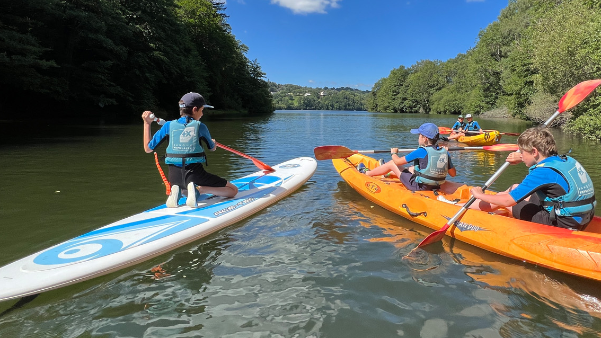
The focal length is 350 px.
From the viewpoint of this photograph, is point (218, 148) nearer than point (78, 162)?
No

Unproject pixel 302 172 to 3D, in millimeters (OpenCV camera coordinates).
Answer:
(87, 67, 8323)

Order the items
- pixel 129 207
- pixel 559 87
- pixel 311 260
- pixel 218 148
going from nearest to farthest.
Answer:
1. pixel 311 260
2. pixel 129 207
3. pixel 218 148
4. pixel 559 87

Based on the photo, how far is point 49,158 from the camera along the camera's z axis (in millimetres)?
11109

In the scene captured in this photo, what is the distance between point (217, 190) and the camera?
6.02 meters

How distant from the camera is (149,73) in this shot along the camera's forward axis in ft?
101

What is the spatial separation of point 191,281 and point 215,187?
213cm

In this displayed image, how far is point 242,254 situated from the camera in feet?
15.3

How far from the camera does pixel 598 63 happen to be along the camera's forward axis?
41.8 ft

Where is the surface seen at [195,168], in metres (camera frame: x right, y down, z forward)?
(-1.55, -0.02, 5.65)

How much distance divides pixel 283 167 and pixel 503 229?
5.44m

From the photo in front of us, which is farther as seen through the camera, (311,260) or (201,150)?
(201,150)

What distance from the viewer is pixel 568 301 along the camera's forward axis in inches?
129

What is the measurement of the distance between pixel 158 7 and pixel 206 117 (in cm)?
1003

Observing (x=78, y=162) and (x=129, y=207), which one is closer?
(x=129, y=207)

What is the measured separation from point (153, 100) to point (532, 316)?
106 ft

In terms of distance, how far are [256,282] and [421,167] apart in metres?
3.40

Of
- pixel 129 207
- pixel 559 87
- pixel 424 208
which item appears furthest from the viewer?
pixel 559 87

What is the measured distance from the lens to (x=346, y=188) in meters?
8.11

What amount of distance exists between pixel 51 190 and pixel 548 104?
90.8 ft

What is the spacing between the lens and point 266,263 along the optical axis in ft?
14.4

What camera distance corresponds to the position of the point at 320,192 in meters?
7.79

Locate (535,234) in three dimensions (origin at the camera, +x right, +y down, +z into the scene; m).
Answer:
(2.75, 0.77, 3.86)
